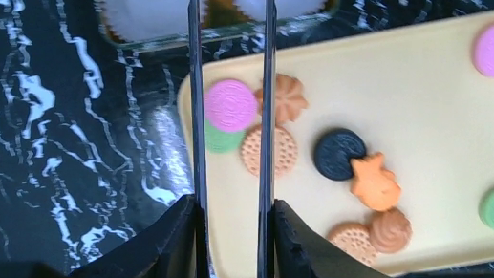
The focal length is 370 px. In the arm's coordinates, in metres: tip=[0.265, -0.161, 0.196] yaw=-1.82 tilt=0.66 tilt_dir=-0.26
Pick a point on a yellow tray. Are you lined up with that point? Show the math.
Yellow tray: pixel (412, 97)
Going straight down, the gripper lands at: (237, 139)
Gap right in the picture ≈ 0.151 m
Gap up in the picture ≈ 0.038 m
Picture right, in the arm's axes = (cos(yaw), sin(yaw)) = (cos(-1.82), sin(-1.82)) = (-0.247, -0.969)
Picture up, in the arm's axes = (-sin(yaw), cos(yaw)) = (0.969, -0.247)
Move = gap right × picture right + gap up × picture up = 0.151 × (-0.247, -0.969) + 0.038 × (0.969, -0.247) = (0.000, -0.156) m
New position = tip + move = (0.265, -0.161) + (0.000, -0.156) = (0.265, -0.317) m
Length of the move = √(0.000² + (-0.156)²) = 0.156 m
Lined up (within 0.02 m)? 0.156 ≥ 0.02, so no
